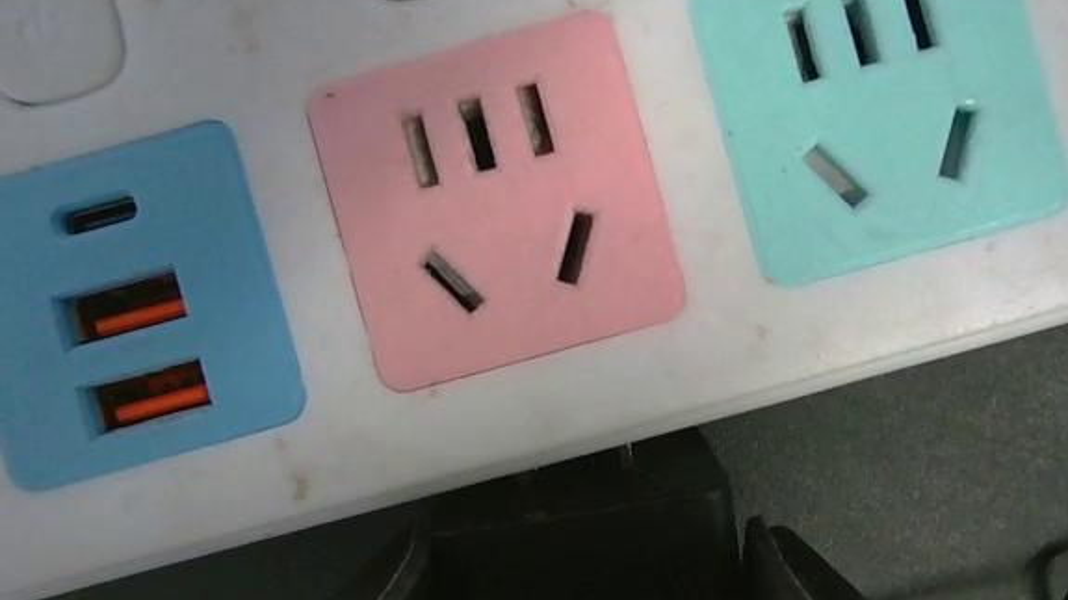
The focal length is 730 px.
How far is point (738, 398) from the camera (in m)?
0.077
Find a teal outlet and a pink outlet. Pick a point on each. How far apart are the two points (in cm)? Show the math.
Teal outlet: at (877, 75), depth ~ 7.7 cm
Pink outlet: at (489, 166), depth ~ 7.7 cm
Gap in the image plane ~ 4.2 cm
Depth gap = 7.7 - 7.7 = 0.0 cm
Distance = sqrt(gap in the image plane**2 + depth gap**2) = sqrt(4.2**2 + 0.0**2) = 4.2 cm
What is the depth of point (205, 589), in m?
0.111
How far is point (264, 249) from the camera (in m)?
0.077
